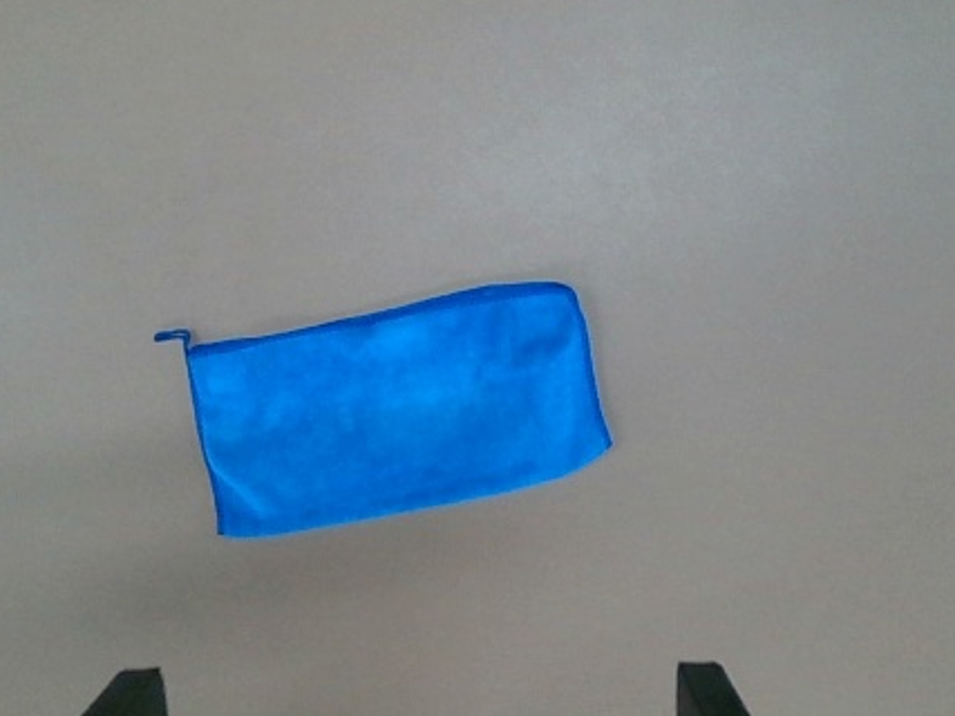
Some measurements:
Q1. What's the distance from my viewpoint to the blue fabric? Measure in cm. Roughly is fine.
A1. 63 centimetres

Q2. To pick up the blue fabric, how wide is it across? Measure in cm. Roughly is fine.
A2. 15 centimetres

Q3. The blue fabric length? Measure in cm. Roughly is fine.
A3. 29 centimetres

